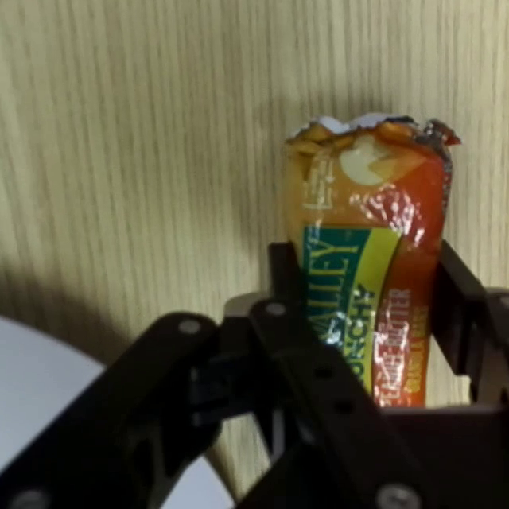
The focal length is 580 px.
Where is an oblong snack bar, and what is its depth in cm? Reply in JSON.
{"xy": [363, 190], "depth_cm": 14.4}
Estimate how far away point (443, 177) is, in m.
0.15
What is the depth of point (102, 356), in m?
0.19
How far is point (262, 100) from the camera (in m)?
0.18
